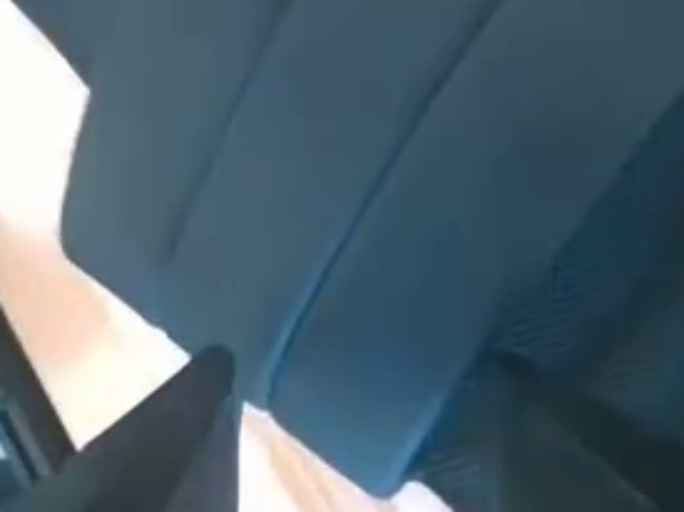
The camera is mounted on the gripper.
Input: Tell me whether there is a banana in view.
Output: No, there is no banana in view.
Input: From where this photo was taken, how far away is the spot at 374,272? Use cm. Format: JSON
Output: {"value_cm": 11.4}
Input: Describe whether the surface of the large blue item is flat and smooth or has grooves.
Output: It has long grooves running along it.
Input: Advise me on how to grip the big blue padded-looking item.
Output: Grip an edge gently and firmly.
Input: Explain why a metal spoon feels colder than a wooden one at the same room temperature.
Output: Metal conducts heat away from your hand faster than wood does.
